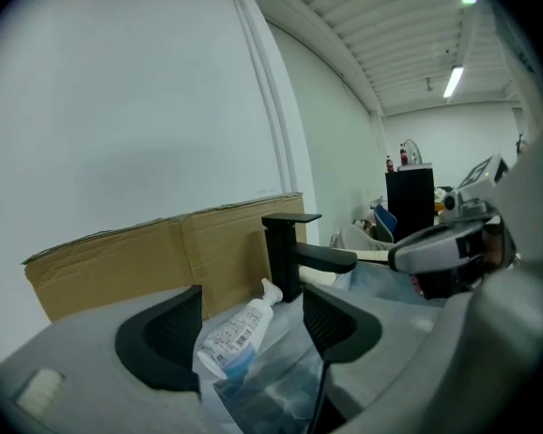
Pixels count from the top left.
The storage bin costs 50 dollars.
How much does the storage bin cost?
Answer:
The storage bin costs 50 dollars.
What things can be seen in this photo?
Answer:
There is a white bottle, brown cardboard, black gripper fingers, a white robot arm, a wall and a ceiling light.
what depth is point x=160, y=210 at
[centimeters]
Answer:
20.0 cm
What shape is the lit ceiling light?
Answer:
It is a long, thin strip.
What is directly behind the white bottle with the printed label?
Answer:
A piece of brown cardboard is behind it.
